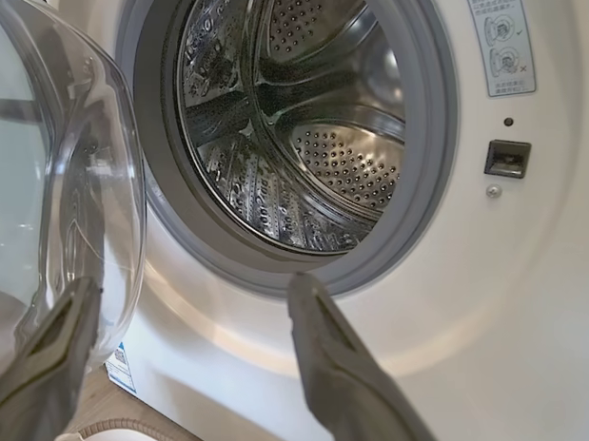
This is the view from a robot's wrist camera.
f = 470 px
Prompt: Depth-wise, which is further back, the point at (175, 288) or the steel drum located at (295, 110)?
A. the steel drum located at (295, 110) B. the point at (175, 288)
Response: A.

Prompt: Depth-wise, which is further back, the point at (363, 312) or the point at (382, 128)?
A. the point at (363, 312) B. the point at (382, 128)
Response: B.

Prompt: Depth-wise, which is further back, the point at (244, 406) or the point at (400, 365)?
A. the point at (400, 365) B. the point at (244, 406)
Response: B.

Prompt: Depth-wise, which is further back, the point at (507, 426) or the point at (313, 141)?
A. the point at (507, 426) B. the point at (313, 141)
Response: B.

